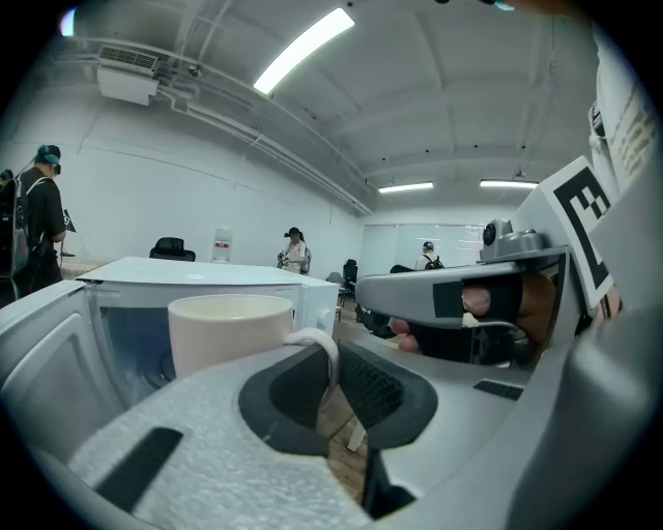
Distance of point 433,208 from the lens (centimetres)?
Estimated at 358.6 centimetres.

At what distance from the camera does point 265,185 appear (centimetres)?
Around 253.6 centimetres.

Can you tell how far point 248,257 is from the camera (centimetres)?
I'd say 245.6 centimetres.

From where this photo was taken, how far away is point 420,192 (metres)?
The camera is 3.782 metres from point 420,192.

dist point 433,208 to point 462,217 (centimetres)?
Estimated: 78.2 centimetres.

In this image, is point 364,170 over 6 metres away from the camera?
No

